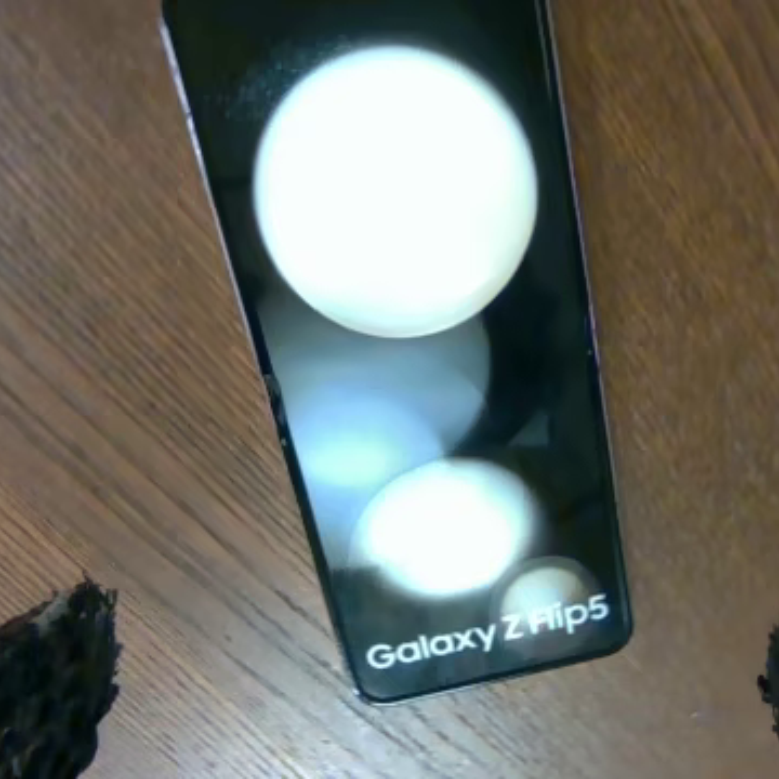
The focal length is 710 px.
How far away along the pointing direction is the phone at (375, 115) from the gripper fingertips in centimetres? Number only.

7.6

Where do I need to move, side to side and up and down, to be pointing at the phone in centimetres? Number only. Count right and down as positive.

-1.5, -6.0

